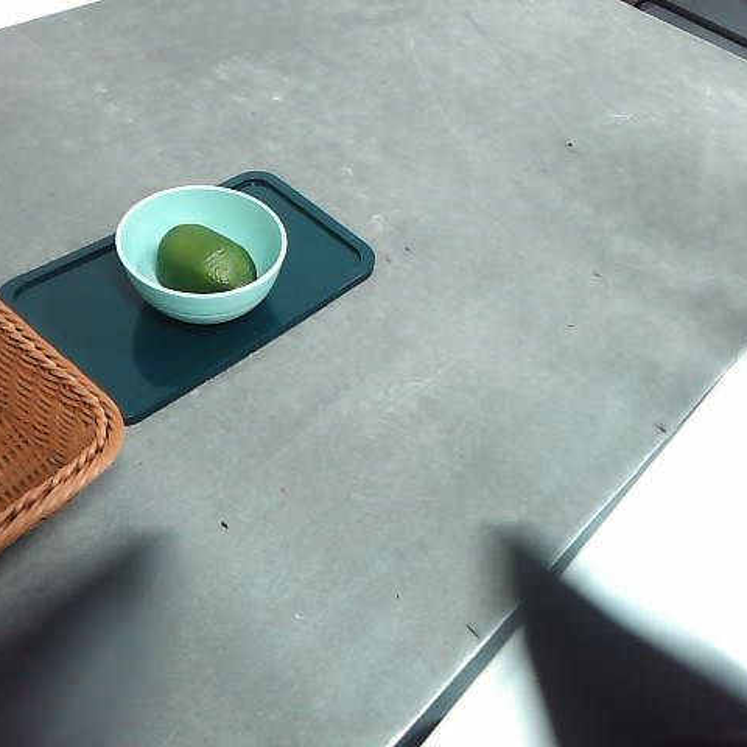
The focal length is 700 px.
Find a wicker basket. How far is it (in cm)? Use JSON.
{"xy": [16, 431], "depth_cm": 45.4}
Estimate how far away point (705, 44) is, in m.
0.926
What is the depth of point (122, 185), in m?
0.635
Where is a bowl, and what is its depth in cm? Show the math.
Location: (234, 213)
Edge pixels: (119, 254), (285, 254)
Size in pixels = 285 - 119 = 166 px
True size ≈ 11.9 cm
Depth = focal length · true size / size in pixels = 700 · 11.9 / 166 = 50.2 cm
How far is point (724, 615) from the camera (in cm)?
43.3
